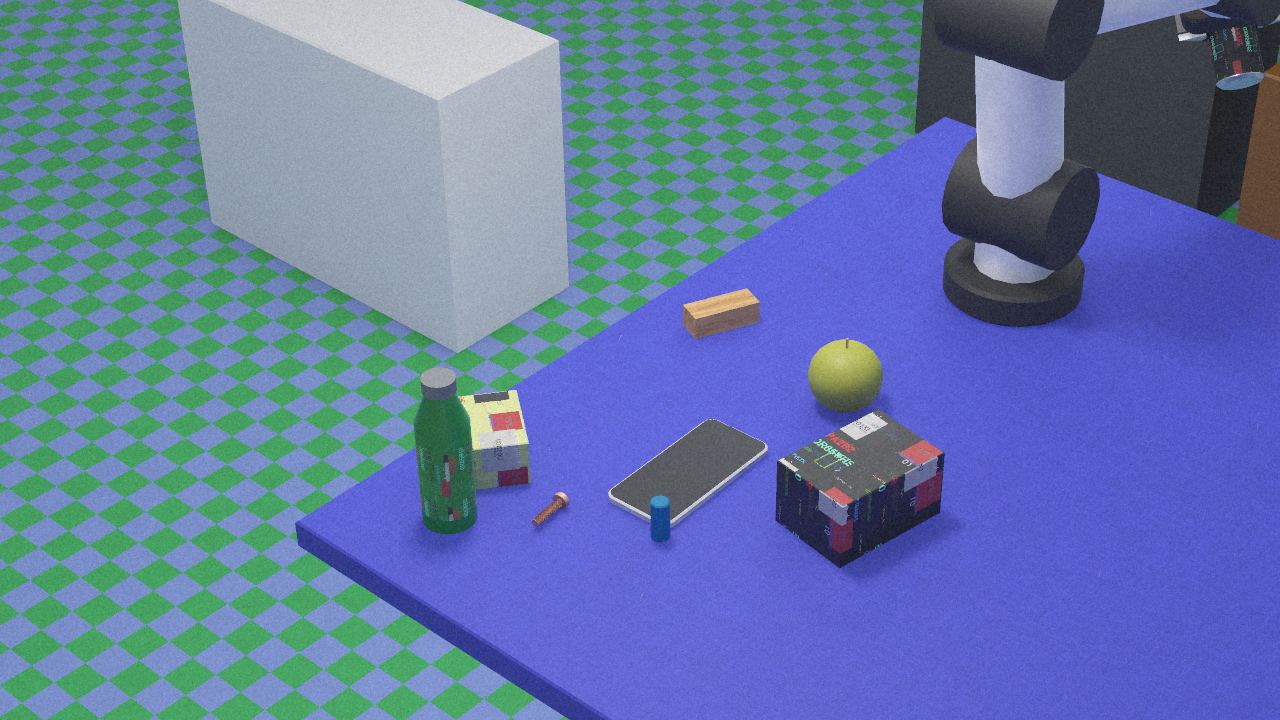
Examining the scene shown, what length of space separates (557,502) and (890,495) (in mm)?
294

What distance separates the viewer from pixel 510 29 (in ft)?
11.21

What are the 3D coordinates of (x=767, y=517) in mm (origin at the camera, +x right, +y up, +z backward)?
(112, -139, -1835)

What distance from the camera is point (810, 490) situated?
176.8 cm

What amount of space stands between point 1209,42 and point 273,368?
5.672 ft

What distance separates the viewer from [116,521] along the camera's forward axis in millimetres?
3144

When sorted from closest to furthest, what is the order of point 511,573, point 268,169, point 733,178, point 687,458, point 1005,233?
point 511,573
point 687,458
point 1005,233
point 268,169
point 733,178

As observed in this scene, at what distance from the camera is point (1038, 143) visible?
6.479 ft

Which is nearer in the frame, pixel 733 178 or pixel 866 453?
pixel 866 453

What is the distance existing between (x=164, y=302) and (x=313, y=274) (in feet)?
0.86

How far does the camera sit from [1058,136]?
6.519ft

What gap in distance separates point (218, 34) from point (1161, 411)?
2101 mm

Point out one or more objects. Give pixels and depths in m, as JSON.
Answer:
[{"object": "bolt", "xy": [554, 506], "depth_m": 1.836}, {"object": "bottle", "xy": [444, 455], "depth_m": 1.773}]

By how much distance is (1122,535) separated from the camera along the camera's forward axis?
1.81m

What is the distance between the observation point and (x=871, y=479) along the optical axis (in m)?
1.77

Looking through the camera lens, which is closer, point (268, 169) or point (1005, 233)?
point (1005, 233)

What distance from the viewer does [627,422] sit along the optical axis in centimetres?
195.4

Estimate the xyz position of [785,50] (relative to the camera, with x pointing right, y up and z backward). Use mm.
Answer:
(309, 657, -4416)
